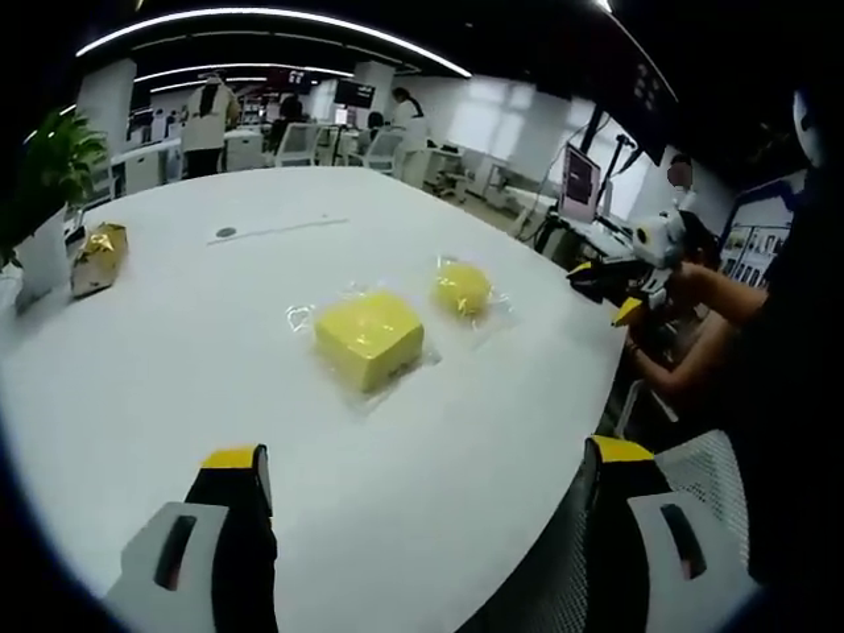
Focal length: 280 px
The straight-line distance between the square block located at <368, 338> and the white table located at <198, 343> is 7.4in.
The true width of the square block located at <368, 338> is 4.1in.
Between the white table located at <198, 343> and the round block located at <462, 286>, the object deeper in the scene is the round block.
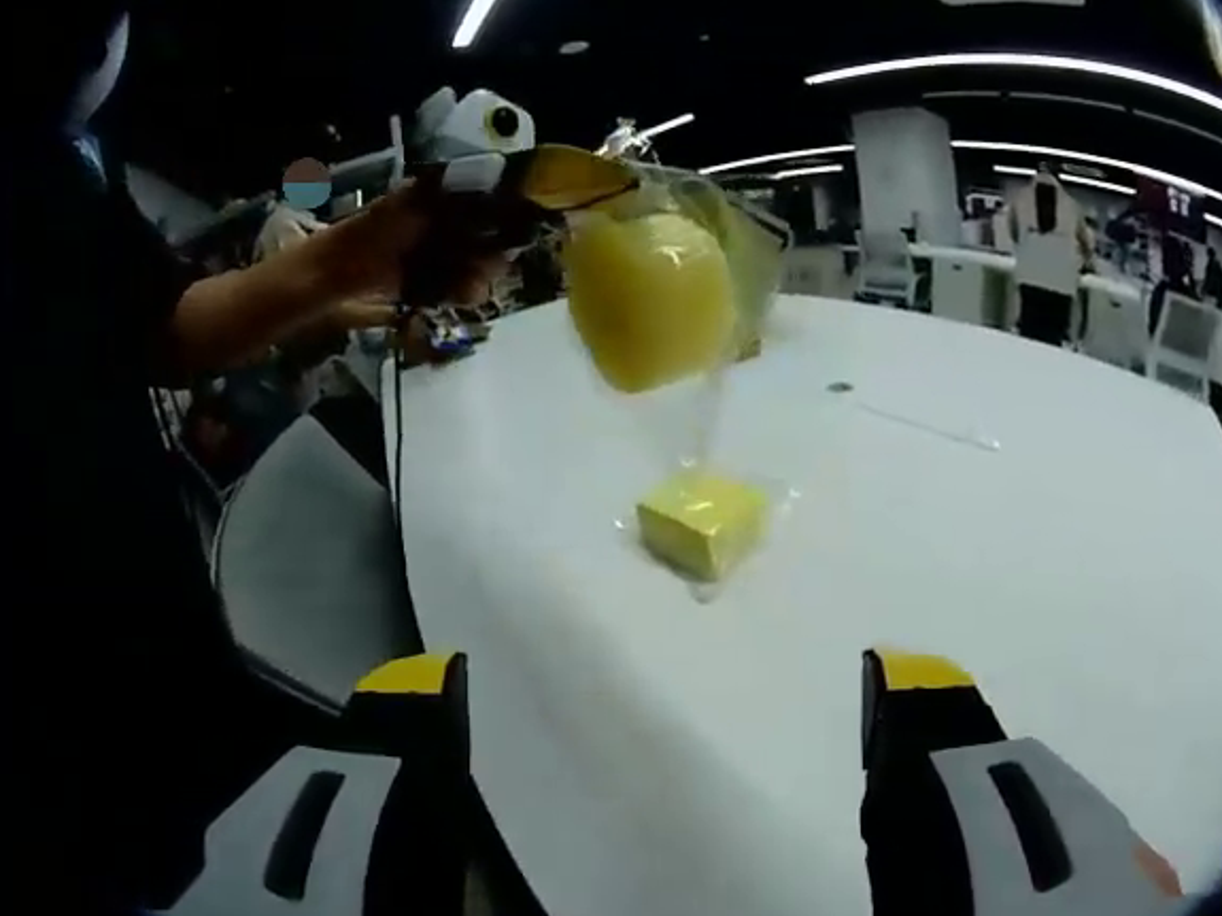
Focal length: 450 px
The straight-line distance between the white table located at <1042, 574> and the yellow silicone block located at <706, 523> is 11.1in.
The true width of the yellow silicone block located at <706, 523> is 3.6in.
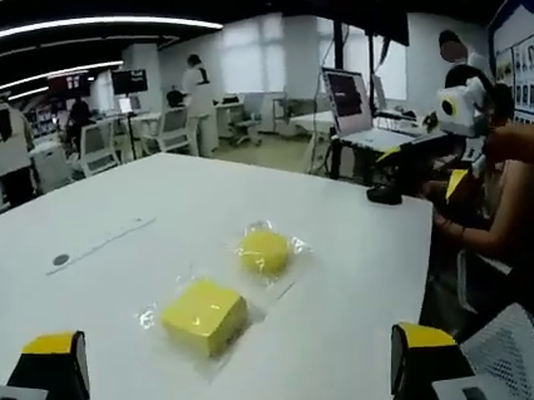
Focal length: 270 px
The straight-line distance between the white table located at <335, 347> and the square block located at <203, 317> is 6.4in.
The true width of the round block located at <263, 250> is 3.3in.
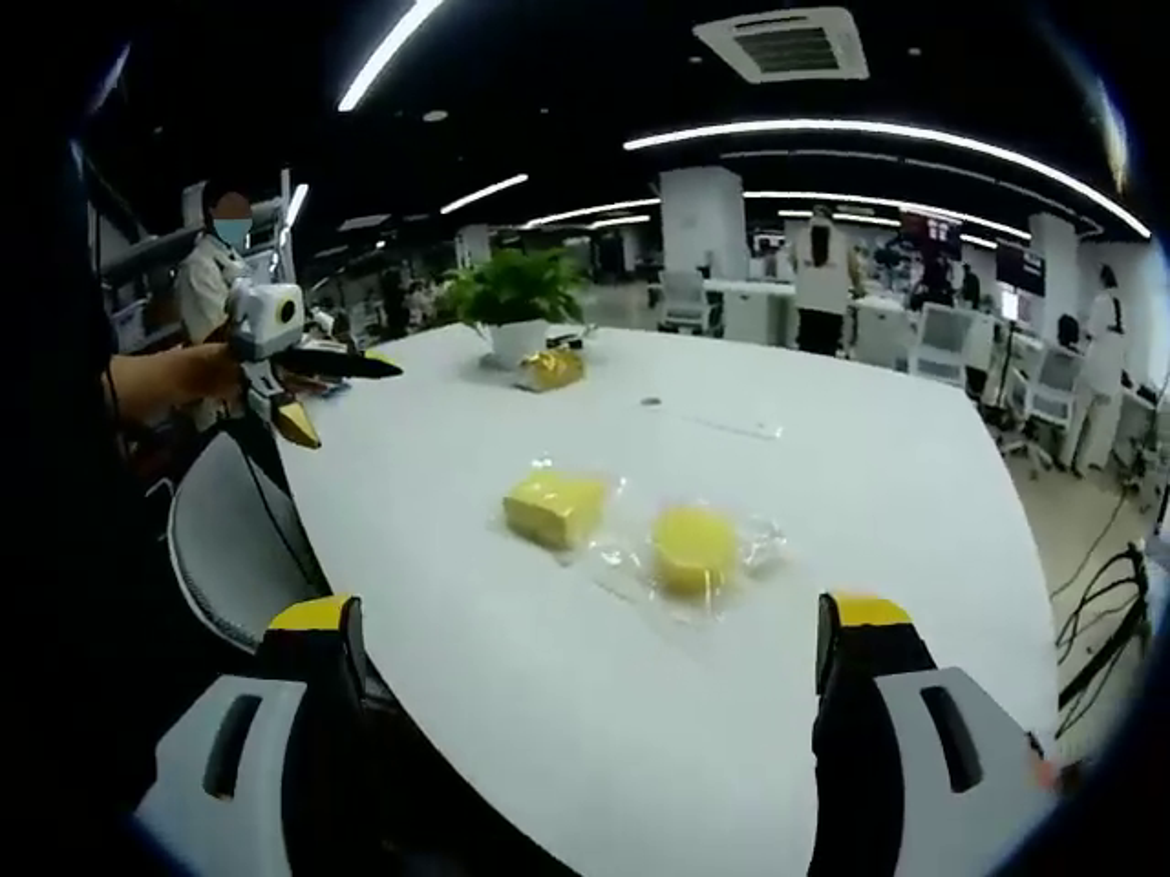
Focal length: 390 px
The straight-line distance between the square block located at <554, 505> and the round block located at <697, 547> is 5.8in.
